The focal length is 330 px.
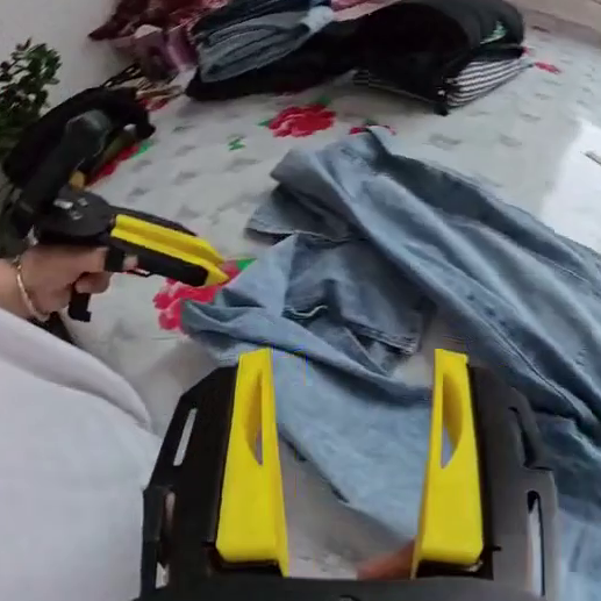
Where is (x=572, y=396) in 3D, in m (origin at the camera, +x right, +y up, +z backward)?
(0.271, -0.085, -0.245)

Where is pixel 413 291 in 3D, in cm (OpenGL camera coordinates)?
(13.7, 1.4, -38.5)

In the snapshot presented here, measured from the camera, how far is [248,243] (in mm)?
522

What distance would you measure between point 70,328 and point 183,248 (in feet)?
1.366

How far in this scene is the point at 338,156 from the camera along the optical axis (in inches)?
19.98

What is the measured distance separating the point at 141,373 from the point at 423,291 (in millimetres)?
397

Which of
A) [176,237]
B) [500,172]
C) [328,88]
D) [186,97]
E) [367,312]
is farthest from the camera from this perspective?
[186,97]

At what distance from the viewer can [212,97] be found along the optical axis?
0.901 meters

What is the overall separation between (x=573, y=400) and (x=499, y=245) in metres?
0.221

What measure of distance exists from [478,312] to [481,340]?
0.035 metres

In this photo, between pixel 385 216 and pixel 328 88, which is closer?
pixel 385 216

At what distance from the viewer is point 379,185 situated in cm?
47.6

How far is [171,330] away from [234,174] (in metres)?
0.353

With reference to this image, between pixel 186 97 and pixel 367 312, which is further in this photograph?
pixel 186 97

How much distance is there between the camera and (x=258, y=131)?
2.391 ft

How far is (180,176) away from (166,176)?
4.8 cm

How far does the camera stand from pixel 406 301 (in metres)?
0.381

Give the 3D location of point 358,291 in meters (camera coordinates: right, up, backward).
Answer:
(0.071, 0.012, -0.400)

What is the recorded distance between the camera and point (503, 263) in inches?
14.57

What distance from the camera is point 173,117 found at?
0.936 meters

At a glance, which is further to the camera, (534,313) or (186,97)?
(186,97)

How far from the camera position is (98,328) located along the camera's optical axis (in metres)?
0.512

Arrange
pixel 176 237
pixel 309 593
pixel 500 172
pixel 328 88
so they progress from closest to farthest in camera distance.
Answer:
pixel 309 593 → pixel 176 237 → pixel 500 172 → pixel 328 88
